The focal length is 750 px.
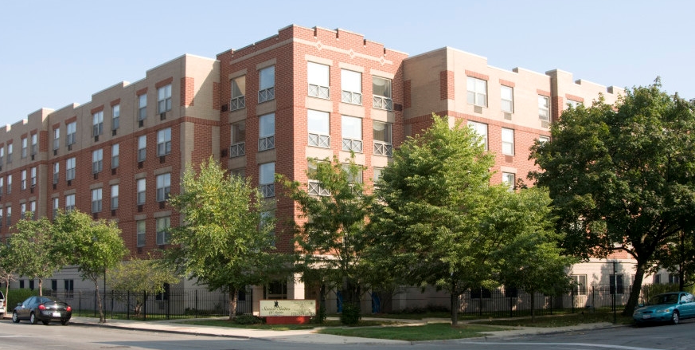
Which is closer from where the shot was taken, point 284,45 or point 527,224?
point 527,224

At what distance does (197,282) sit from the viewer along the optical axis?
124ft

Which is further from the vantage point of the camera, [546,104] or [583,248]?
[546,104]

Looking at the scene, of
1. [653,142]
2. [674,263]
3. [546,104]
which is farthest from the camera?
[546,104]

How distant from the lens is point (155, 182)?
47.4 m

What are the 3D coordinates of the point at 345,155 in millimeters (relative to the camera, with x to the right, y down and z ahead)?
(-90, -1084, 42565)

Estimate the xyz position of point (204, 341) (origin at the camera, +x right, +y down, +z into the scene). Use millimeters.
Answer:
(-4899, 5720, 25758)

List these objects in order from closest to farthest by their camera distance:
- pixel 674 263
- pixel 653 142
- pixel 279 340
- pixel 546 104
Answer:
pixel 279 340 < pixel 653 142 < pixel 674 263 < pixel 546 104

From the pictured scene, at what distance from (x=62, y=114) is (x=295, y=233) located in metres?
31.3

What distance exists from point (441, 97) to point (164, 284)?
66.2 ft

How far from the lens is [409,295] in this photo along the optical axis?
43.0 meters

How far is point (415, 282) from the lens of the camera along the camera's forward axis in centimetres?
3129

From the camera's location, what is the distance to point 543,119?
160ft

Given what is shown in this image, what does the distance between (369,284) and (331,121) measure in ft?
36.7

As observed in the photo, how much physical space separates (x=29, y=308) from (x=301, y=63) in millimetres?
18813

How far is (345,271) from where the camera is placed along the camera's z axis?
33832 mm

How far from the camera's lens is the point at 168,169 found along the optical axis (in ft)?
151

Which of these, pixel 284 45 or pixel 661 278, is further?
pixel 661 278

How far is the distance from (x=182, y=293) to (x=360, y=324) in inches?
571

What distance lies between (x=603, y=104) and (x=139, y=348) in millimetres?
25880

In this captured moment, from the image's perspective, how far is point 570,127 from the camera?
123 ft

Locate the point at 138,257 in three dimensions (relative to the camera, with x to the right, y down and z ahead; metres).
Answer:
(-13.51, 5.29, 48.37)

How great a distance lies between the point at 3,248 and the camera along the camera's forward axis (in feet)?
165
